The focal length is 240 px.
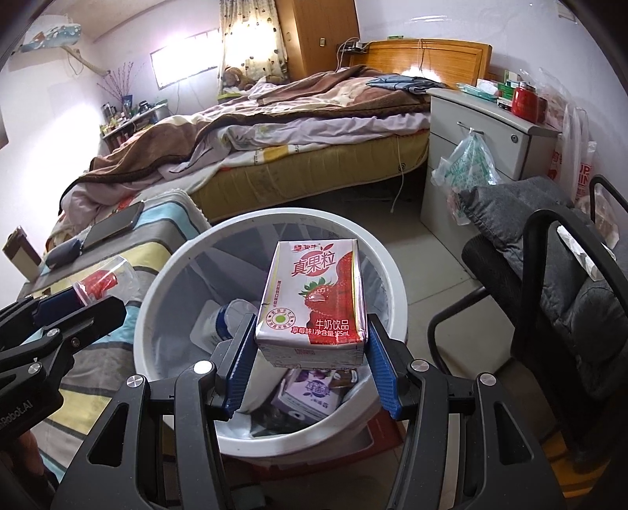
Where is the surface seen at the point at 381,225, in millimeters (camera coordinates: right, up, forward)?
(311, 147, 975)

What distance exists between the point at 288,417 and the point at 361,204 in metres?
1.005

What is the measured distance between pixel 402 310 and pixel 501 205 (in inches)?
12.65

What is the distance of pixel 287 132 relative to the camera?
2.418 feet

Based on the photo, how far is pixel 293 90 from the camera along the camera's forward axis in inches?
51.49

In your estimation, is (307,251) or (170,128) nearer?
(307,251)

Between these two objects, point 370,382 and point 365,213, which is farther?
point 365,213

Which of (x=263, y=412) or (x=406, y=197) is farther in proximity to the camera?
(x=406, y=197)

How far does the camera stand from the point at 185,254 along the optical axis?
0.243 meters

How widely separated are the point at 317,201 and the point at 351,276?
101.6cm

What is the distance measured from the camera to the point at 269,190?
752 mm

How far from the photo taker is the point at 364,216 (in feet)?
3.348

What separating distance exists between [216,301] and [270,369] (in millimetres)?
122

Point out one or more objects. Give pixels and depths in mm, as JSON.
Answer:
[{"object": "pink strawberry milk carton", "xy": [314, 298], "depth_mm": 118}]

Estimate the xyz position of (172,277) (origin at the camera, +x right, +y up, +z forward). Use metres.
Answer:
(-0.144, -0.019, 0.230)

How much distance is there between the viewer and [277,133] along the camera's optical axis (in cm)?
74.2

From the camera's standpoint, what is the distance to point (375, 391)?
4.86 inches

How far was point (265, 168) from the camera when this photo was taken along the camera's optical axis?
70.6cm
